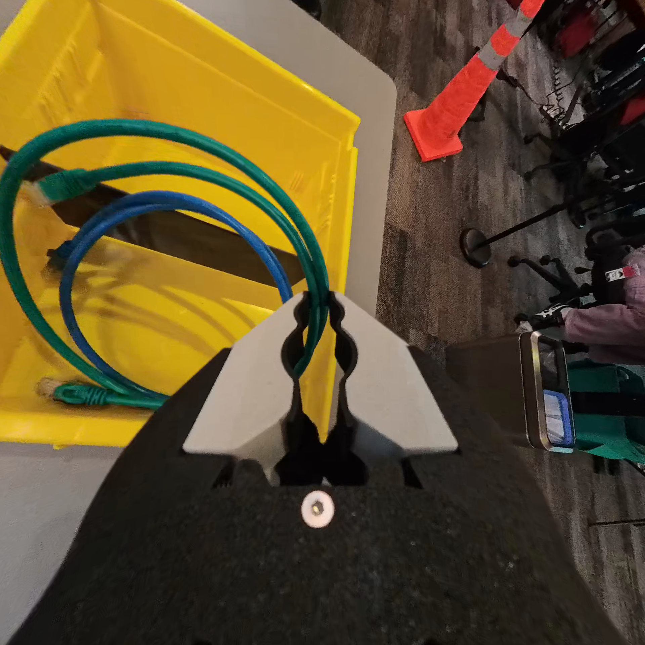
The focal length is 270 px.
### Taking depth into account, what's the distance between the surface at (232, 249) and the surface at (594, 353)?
The distance is about 196.8 cm.

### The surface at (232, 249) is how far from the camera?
Approximately 22.0 cm.

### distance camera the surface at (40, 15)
Somewhere near 15.2 cm.

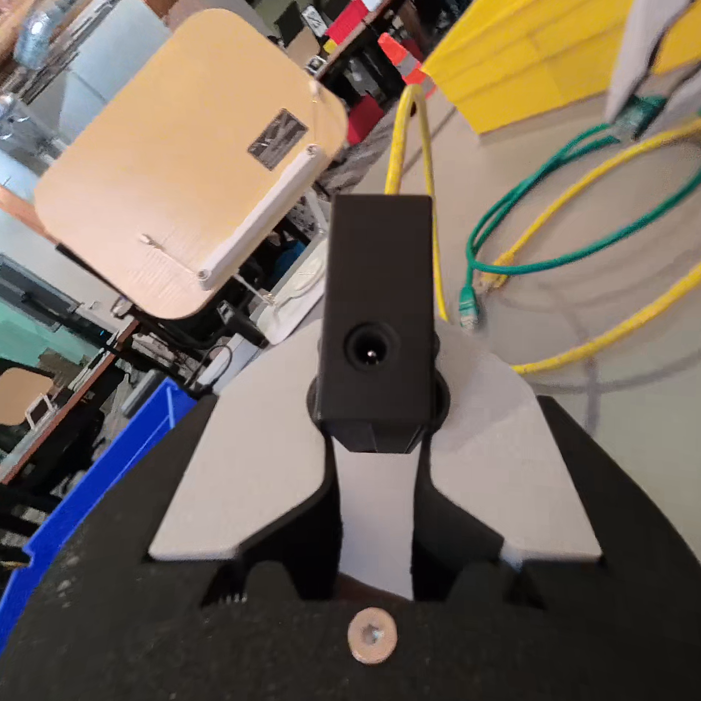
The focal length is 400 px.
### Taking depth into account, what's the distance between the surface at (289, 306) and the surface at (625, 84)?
The distance is about 49.1 cm.

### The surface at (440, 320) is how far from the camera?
Approximately 12.1 cm.

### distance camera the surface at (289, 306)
Somewhere near 61.4 cm.

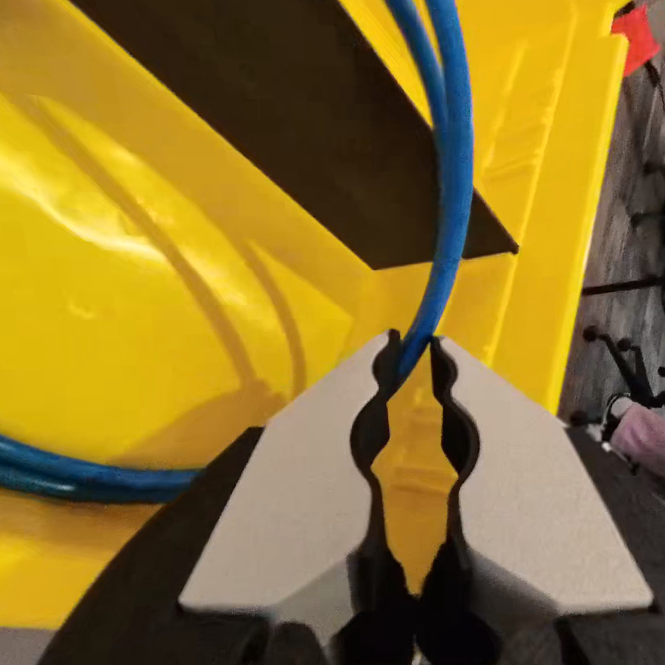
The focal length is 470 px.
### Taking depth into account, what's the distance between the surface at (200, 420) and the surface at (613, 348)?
The distance is about 201.3 cm.

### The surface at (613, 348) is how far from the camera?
Approximately 176.8 cm.

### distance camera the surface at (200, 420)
Somewhere near 17.4 cm.

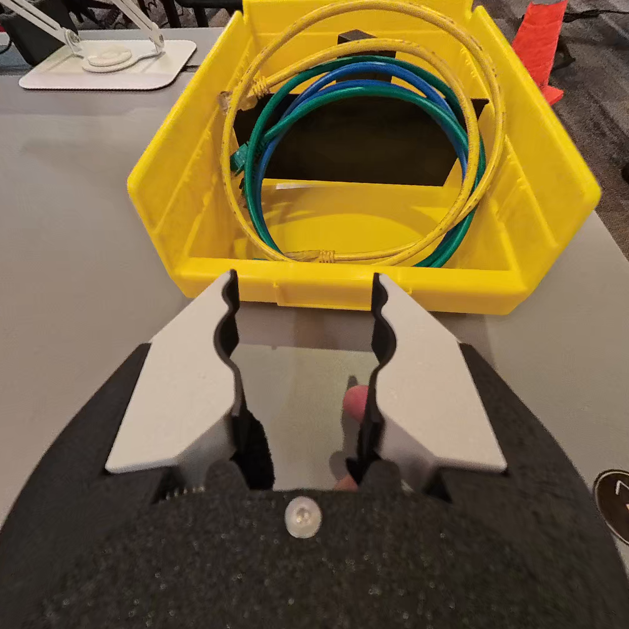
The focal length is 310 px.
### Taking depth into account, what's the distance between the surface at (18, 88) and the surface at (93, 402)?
The distance is about 60.8 cm.

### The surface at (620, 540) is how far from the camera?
Approximately 15.5 cm.

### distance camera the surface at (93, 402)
Somewhere near 7.3 cm.

